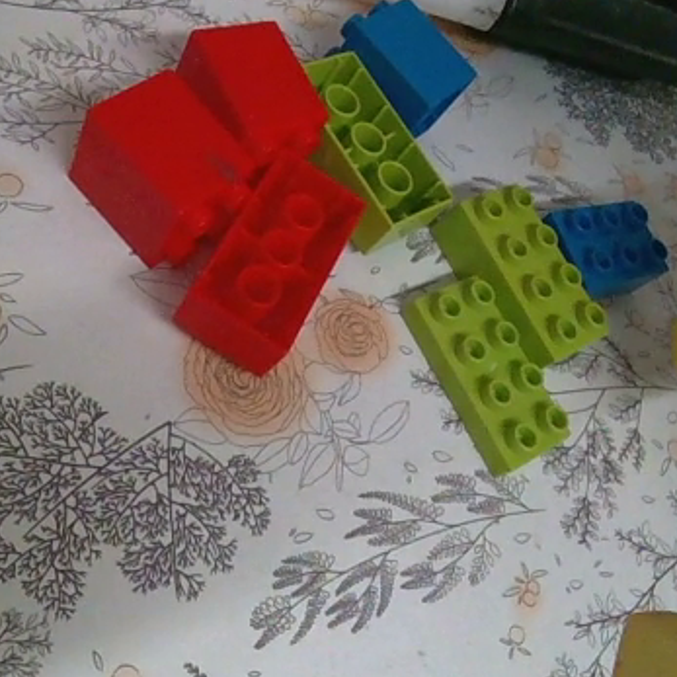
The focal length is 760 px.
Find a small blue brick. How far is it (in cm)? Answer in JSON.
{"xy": [609, 242], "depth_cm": 28.6}
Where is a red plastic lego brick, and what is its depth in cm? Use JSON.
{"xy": [248, 301], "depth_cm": 21.0}
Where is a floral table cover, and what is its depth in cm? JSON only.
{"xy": [198, 603], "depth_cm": 19.8}
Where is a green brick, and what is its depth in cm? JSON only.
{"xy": [371, 151], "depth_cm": 25.7}
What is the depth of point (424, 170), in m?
0.257
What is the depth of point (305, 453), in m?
0.225
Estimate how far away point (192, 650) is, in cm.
19.3
